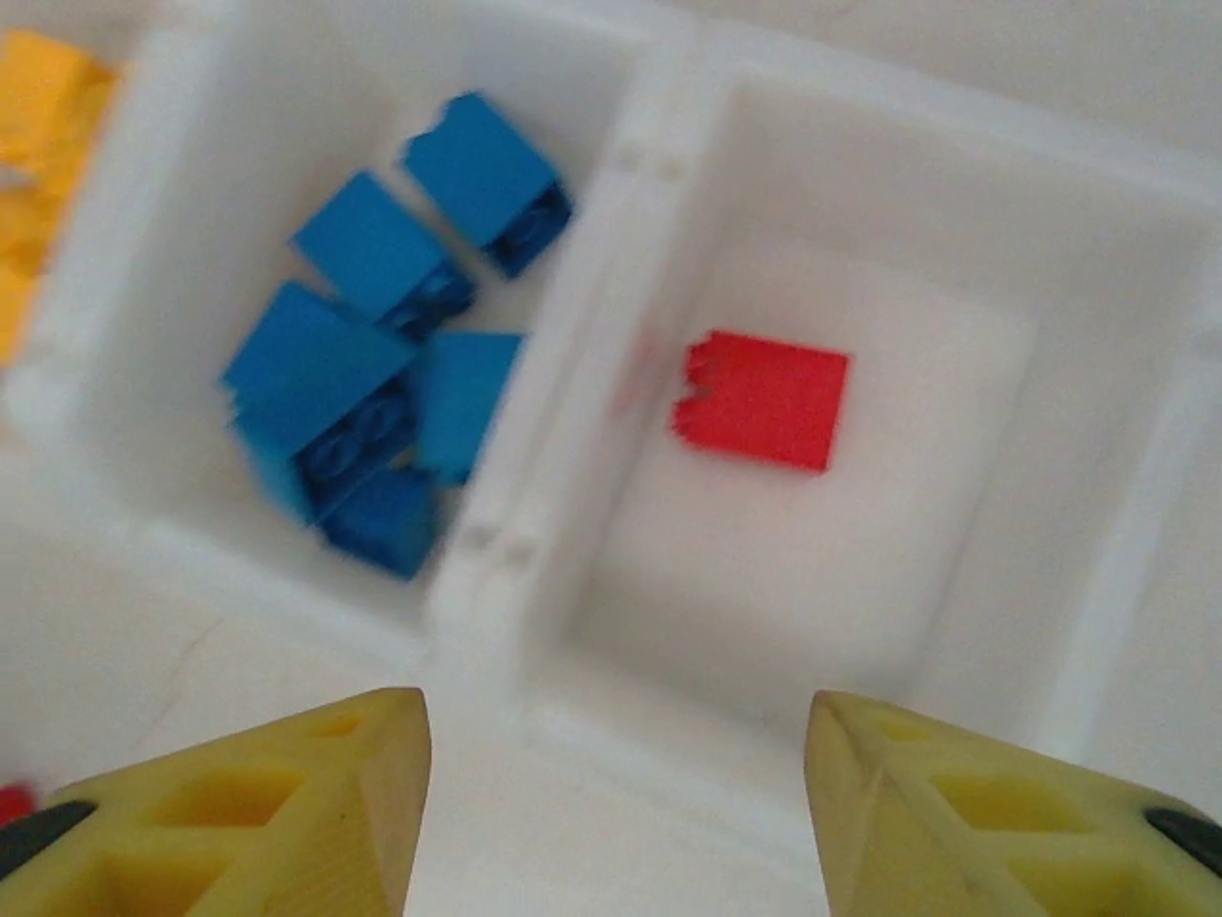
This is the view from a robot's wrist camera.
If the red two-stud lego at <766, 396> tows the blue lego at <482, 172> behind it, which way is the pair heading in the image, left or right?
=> Right.
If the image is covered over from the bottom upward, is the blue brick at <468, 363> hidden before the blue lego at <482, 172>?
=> Yes.
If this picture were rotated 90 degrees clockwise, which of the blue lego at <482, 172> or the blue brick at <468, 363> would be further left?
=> The blue brick.
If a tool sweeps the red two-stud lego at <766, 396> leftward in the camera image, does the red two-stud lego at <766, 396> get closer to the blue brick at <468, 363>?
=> Yes.
